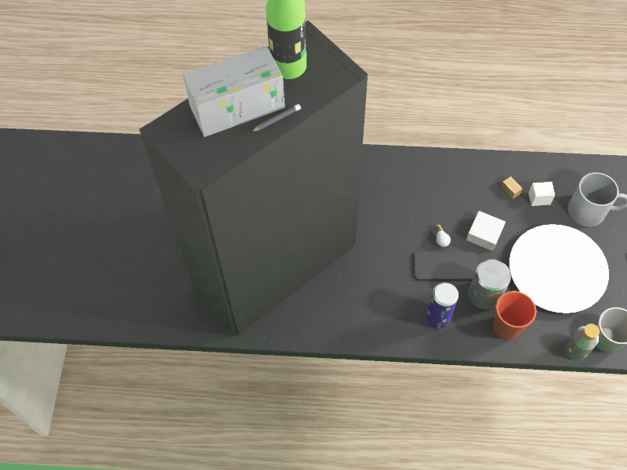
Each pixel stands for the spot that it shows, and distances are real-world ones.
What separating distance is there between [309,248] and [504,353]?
1.568 ft

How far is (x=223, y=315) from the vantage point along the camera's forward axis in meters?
1.747

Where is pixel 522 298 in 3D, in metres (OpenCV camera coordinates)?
(0.441, 0.135, 1.744)

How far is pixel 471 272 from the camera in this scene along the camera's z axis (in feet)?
6.097

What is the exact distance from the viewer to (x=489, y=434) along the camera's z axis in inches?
100.94

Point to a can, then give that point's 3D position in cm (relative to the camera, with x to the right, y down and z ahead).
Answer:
[442, 305], at (26.4, 14.4, 169.0)

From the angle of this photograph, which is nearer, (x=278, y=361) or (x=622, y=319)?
(x=622, y=319)

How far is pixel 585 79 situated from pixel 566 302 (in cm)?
165.5

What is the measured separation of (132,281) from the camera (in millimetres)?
1867

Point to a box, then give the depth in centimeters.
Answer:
(235, 91), 125.0 centimeters

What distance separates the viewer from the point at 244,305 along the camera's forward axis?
1.709 metres

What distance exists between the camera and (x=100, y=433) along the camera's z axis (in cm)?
257.9

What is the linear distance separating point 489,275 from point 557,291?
0.201m

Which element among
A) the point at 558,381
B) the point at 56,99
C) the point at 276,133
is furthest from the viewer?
the point at 56,99

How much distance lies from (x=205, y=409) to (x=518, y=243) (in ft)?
3.983

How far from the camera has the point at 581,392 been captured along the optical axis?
262.2 centimetres

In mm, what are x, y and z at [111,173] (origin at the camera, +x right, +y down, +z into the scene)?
(-489, -149, 2003)

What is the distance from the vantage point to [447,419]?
2587 mm

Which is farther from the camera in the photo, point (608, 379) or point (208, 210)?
point (608, 379)
